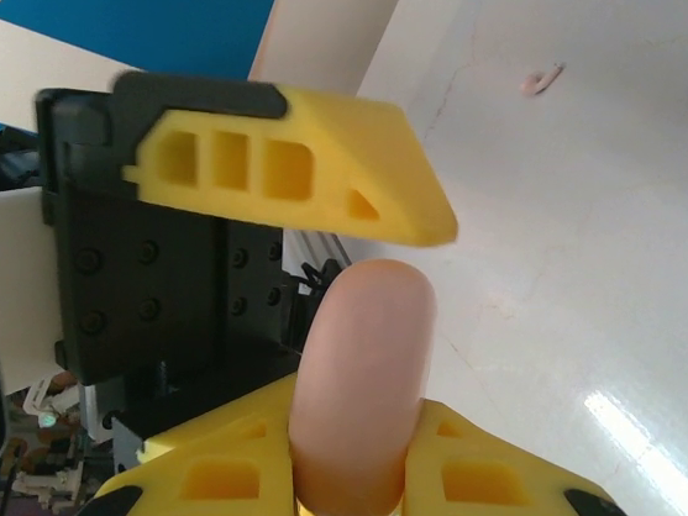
Question: Depth reading at the pink charging case located at (x=366, y=333)?
a. 3.6 cm
b. 7.5 cm
Answer: b.

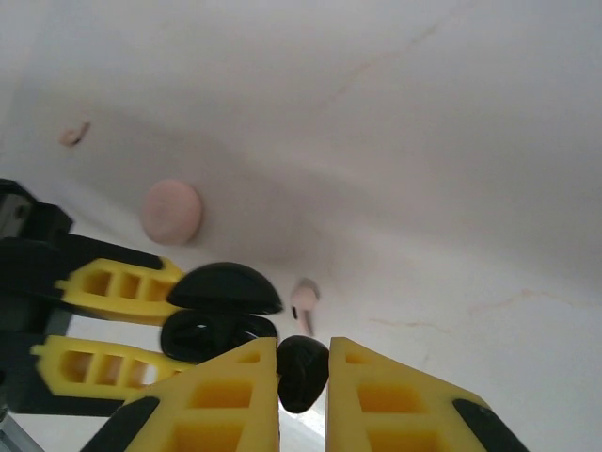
Question: Depth reading at the spot at (x=204, y=165)?
a. 28.1 cm
b. 58.6 cm
Answer: a.

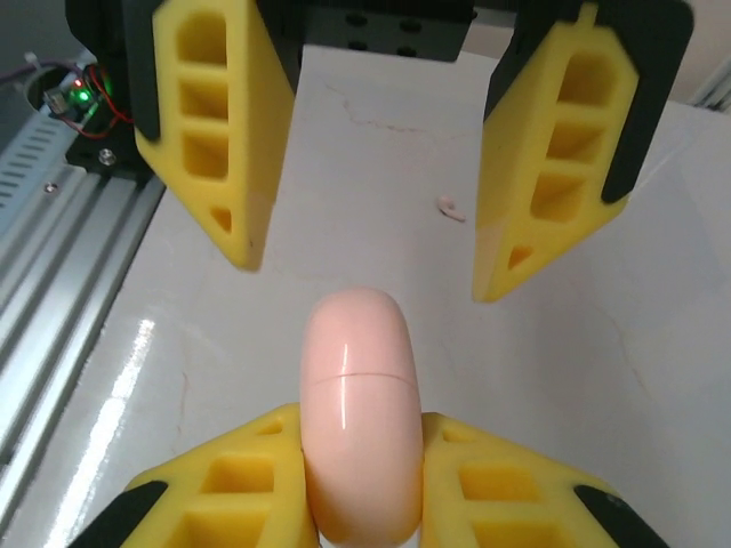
Question: Depth reading at the pink case located at (x=356, y=400)?
a. 4.5 cm
b. 6.9 cm
Answer: b.

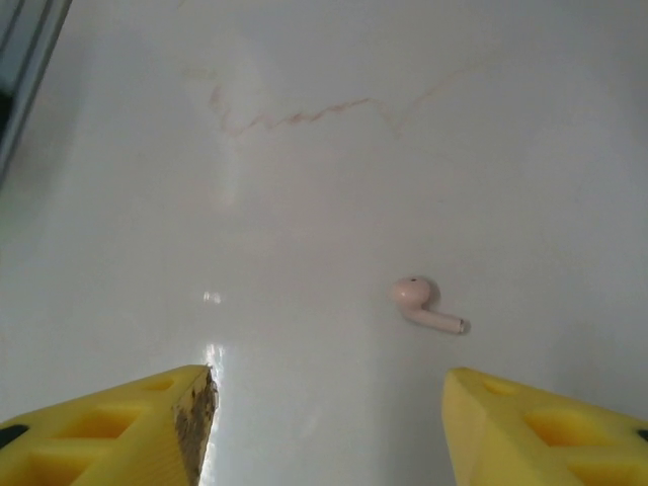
Question: Depth reading at the bench located at (x=304, y=152)?
a. 21.2 cm
b. 35.1 cm
Answer: a.

